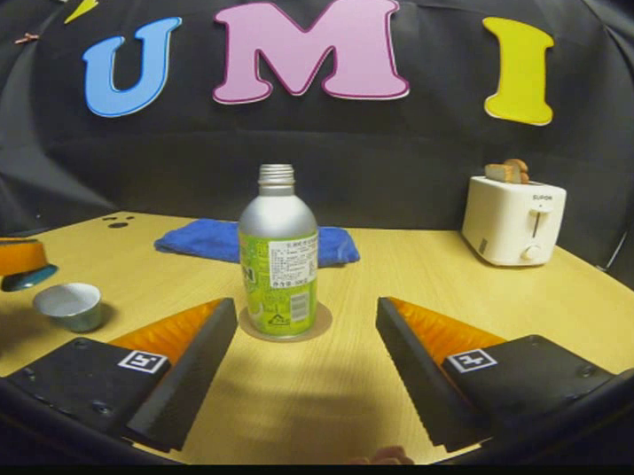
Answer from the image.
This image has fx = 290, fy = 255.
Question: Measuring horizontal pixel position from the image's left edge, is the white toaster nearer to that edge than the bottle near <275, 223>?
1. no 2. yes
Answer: 1

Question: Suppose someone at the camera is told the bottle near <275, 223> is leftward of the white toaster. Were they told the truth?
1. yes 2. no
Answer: 1

